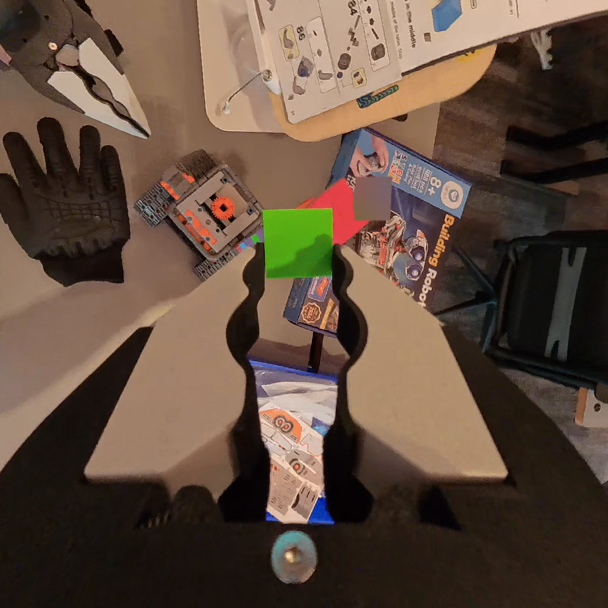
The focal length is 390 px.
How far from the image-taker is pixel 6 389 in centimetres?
52.7

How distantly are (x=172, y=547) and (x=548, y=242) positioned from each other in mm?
1684

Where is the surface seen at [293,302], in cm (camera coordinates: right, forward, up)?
(-1.7, 62.2, 0.5)

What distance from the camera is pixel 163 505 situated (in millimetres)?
64

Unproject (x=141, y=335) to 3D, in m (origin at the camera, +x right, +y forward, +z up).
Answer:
(-0.038, 0.090, -0.007)

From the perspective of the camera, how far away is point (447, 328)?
0.309 ft

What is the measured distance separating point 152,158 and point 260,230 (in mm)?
200

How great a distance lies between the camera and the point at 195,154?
0.523 metres

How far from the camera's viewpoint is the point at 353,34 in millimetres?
381

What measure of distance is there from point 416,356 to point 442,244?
62.0 centimetres

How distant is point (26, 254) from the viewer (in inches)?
20.24

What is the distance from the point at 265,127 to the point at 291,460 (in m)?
0.504

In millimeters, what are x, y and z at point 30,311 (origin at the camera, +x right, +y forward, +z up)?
(-369, 525, -8)

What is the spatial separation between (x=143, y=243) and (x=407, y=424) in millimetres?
559

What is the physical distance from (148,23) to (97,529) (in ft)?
2.157

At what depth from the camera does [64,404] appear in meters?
0.074

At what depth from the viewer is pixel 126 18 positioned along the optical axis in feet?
1.688

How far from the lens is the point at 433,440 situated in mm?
70
